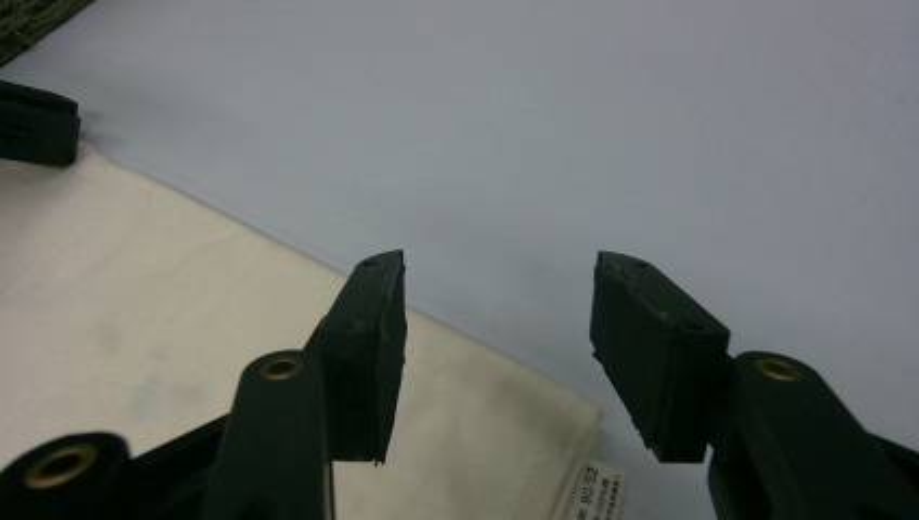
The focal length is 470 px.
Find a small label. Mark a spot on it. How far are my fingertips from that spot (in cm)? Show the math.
Where the fingertips would meet: pixel (495, 286), depth ≈ 11.2 cm
Small label: pixel (594, 492), depth ≈ 12.3 cm
Ahead = object depth - fingertip depth = 12.3 - 11.2 = 1.1 cm
Right of the fingertips ≈ 2.7 cm
Down from the fingertips ≈ 5.5 cm
Distance = √(ahead² + right² + down²) = √(1.1² + 2.7² + 5.5²) = 6.2 cm
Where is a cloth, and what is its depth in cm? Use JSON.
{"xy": [163, 326], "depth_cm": 16.6}
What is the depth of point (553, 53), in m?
0.220
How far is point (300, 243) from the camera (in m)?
0.180
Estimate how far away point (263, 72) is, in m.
0.240
